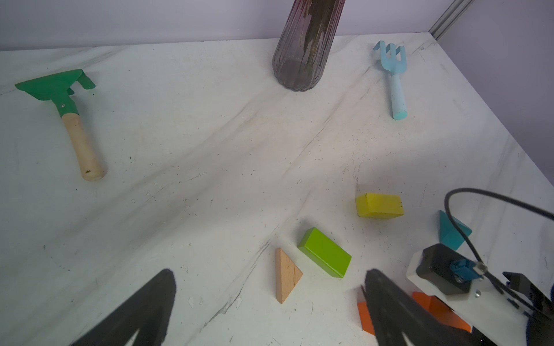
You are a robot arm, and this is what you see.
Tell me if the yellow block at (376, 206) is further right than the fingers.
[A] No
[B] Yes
B
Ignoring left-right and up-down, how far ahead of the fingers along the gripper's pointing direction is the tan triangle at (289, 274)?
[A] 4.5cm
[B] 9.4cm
B
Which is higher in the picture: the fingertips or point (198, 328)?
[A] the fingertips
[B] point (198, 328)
A
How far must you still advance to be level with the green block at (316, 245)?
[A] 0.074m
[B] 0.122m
B
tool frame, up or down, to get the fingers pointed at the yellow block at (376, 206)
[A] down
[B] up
A
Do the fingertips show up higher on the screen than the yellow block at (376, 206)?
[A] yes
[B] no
B
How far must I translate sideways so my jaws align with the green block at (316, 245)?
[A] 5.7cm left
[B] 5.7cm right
B
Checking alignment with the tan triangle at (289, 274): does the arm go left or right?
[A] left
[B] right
B
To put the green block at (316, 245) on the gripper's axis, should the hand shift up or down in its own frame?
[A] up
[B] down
B
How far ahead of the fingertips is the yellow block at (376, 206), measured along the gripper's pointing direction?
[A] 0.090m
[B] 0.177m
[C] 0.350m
B
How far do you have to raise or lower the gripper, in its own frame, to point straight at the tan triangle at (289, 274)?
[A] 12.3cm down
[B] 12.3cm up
A
